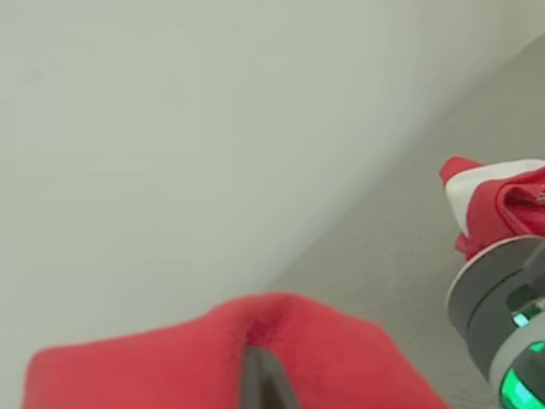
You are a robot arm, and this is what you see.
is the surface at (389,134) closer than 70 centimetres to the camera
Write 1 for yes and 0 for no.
0
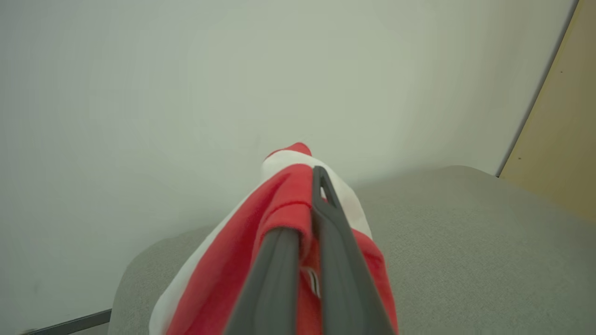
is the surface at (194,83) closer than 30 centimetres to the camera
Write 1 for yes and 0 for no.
0
